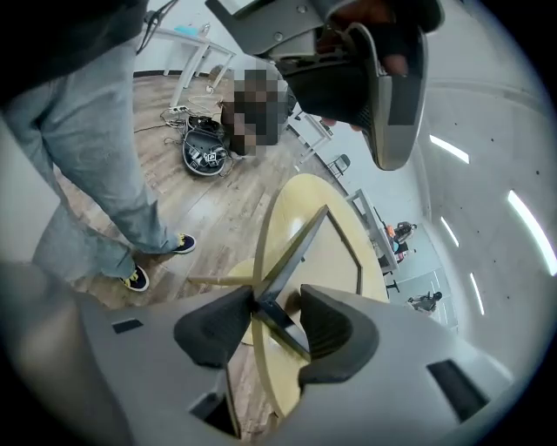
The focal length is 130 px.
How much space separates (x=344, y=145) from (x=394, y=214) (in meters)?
3.520

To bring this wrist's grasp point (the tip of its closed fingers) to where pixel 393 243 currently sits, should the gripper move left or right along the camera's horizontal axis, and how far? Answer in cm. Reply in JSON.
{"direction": "right", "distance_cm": 120.4}

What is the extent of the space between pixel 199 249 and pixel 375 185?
16.896 ft

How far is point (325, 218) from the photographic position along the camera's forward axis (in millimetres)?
212

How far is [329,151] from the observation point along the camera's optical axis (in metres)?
3.568

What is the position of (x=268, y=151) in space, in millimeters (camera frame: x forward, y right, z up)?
(1808, -119, 1032)

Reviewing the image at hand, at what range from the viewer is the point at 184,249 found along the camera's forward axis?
614mm

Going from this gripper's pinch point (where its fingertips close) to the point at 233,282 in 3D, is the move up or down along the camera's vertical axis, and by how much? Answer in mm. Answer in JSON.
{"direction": "down", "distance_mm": 137}

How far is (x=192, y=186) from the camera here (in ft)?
2.660

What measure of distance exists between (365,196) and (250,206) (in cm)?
101.0

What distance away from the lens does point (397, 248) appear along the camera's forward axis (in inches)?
42.60

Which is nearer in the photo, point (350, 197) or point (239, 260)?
point (239, 260)

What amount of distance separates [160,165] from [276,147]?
180.3 centimetres

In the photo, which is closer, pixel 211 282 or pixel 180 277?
pixel 211 282

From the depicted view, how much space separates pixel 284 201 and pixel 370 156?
464.6 cm

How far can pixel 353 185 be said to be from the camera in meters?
4.078

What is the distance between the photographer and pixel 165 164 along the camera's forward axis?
713 millimetres

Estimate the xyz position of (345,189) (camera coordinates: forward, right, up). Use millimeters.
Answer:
(4278, 2450, 1118)

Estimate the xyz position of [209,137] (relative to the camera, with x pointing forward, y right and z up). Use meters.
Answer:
(0.934, -0.569, 0.710)

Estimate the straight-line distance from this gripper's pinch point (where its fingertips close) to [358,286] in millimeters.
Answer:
181

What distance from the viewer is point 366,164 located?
347.9cm

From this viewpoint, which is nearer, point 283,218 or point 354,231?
point 283,218

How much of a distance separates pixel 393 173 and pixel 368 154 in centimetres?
115.6

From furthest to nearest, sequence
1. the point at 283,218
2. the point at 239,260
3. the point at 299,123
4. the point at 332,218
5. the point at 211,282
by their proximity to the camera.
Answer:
1. the point at 299,123
2. the point at 239,260
3. the point at 211,282
4. the point at 332,218
5. the point at 283,218

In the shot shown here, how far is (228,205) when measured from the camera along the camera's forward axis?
37.96 inches

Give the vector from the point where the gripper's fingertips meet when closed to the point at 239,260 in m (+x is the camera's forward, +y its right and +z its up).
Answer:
(0.735, -0.239, -0.213)

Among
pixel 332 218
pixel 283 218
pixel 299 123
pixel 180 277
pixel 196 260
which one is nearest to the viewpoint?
pixel 283 218
